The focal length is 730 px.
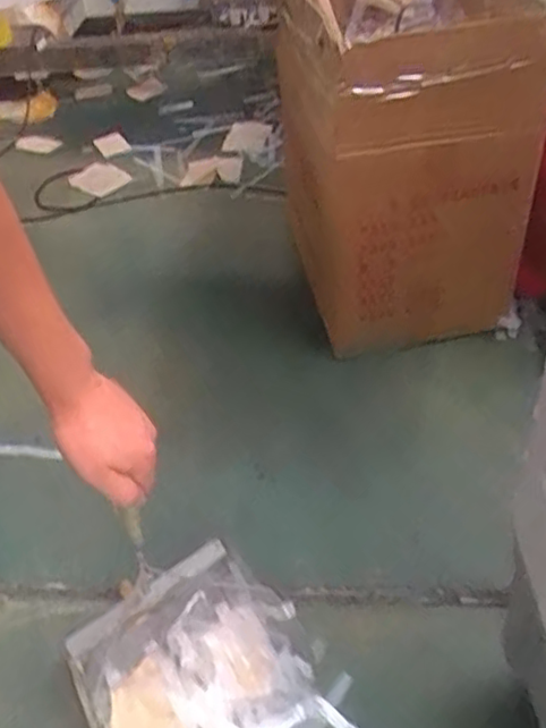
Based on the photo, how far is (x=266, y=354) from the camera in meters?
1.51

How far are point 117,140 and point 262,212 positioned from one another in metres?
0.54

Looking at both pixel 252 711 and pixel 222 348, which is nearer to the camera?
pixel 252 711

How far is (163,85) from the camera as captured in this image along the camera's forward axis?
205.8 centimetres

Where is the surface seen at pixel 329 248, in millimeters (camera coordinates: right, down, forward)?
(97, -198, 1248)

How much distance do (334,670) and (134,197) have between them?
1.19 meters

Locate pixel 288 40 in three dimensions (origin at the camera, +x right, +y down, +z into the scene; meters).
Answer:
(0.027, -0.561, 1.243)

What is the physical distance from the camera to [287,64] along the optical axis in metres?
1.26

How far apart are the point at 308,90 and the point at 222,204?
592 millimetres

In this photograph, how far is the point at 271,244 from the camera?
159.3cm

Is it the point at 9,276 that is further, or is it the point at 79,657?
the point at 79,657

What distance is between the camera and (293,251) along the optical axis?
153.8 cm

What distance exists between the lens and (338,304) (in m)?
1.29

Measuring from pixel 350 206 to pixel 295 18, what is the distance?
0.34m

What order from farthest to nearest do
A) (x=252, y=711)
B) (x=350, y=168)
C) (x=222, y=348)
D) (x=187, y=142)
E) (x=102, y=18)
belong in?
(x=102, y=18), (x=187, y=142), (x=222, y=348), (x=350, y=168), (x=252, y=711)

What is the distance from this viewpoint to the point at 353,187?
3.791ft

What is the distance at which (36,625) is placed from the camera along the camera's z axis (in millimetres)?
1064

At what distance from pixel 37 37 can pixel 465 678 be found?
197.4 centimetres

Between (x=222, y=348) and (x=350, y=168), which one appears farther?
(x=222, y=348)

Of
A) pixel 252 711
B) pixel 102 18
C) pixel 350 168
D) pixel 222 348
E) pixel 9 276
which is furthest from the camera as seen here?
pixel 102 18

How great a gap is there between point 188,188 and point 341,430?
2.500ft

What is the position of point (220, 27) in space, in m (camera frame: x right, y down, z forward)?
(-0.151, -0.961, 2.049)

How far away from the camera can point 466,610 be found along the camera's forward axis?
1.03 meters
